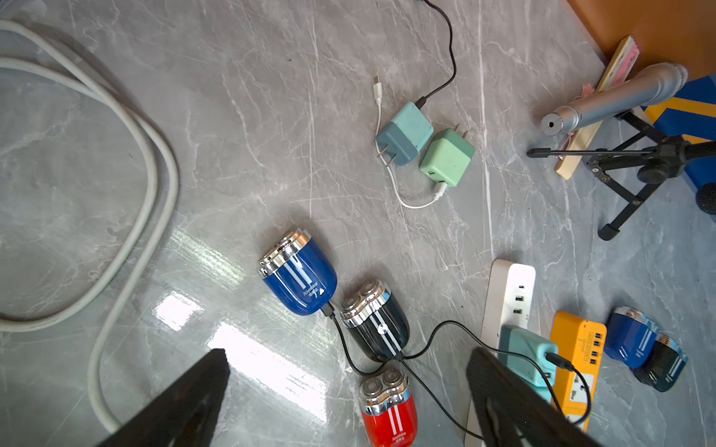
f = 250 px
1. L/R offset to the green adapter at (448, 155) from the tips in centimetres?
Right 10.4 centimeters
2. Up or down, going by the wrist camera, to point the end effector at the green adapter at (448, 155)?
Up
3. If I'm looking through this camera, how far away is the white power strip at (511, 287) in centimetres?
28.8 centimeters
4. In order to align with the white power strip at (511, 287), should the arm translate left or right?
Right
5. what's the forward distance to the green adapter at (448, 155) from the fingertips along the approach axis
(Unit: centimetres)
20.1 centimeters
